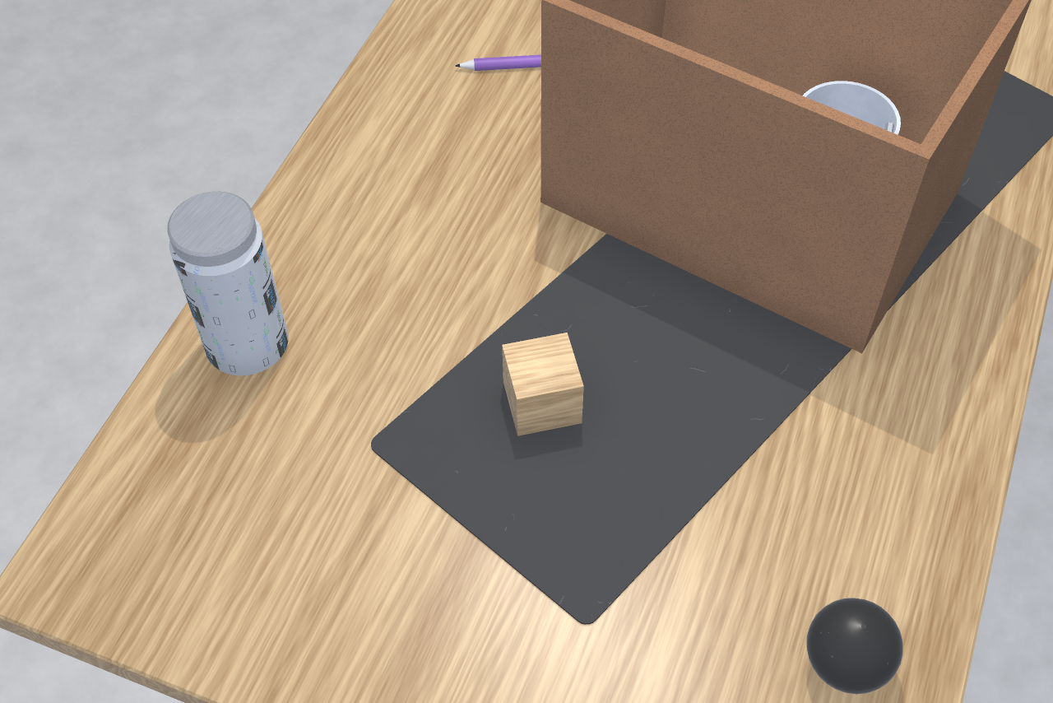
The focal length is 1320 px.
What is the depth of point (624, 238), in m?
1.11
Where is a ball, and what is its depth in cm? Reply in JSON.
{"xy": [854, 645], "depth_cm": 84.5}
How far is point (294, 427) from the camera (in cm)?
101.2
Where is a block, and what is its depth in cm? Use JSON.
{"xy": [542, 384], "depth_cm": 97.1}
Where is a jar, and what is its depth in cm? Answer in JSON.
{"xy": [228, 282], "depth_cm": 94.1}
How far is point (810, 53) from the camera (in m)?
1.11
